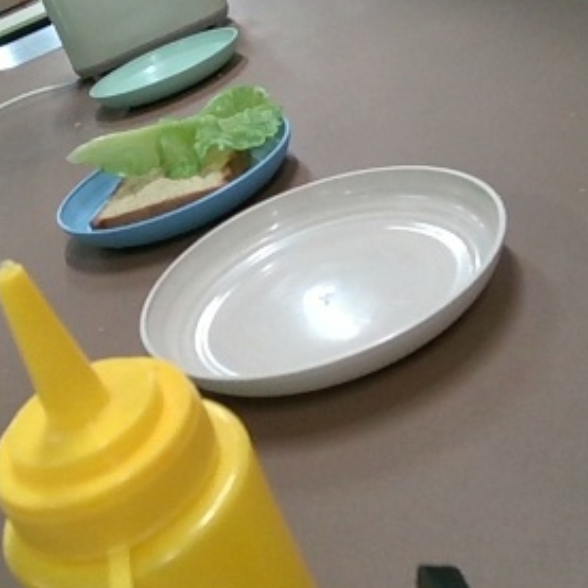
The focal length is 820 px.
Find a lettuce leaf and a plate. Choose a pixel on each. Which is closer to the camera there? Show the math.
Lettuce leaf: at (238, 119), depth ≈ 64.8 cm
Plate: at (347, 270), depth ≈ 45.3 cm
Comparison: 45.3 < 64.8
Closer: plate
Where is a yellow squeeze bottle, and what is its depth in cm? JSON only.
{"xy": [149, 540], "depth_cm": 12.7}
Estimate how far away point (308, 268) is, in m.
0.47
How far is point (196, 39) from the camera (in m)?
1.08
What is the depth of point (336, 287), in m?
0.44
